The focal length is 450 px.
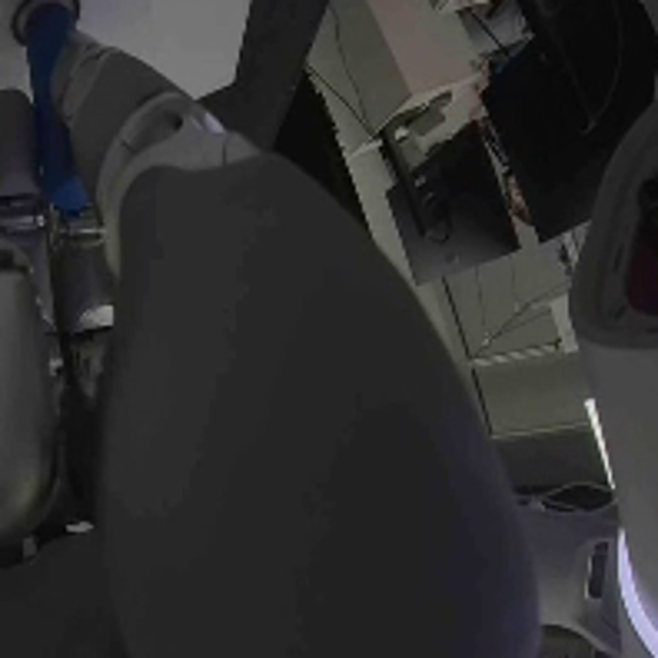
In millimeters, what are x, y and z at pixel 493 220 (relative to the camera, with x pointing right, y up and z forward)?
(568, 272, 1510)

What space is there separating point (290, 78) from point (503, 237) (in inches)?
54.11

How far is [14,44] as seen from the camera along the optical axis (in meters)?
0.100

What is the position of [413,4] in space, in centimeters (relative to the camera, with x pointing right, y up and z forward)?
(34.8, 86.4, 141.8)

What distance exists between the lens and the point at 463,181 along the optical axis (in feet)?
5.102

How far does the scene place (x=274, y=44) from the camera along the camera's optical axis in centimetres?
21.7

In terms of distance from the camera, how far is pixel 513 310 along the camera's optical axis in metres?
3.759

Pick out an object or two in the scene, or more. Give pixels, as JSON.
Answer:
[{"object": "slim blue peg", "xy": [41, 74]}]

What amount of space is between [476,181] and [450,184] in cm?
9.9

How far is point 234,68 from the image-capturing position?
21.2 centimetres

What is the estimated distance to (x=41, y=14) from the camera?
0.092 m

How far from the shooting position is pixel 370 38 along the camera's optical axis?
1.314 metres

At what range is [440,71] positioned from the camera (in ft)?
4.763

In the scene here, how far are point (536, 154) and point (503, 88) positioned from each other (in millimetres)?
163

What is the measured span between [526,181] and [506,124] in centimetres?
12.6
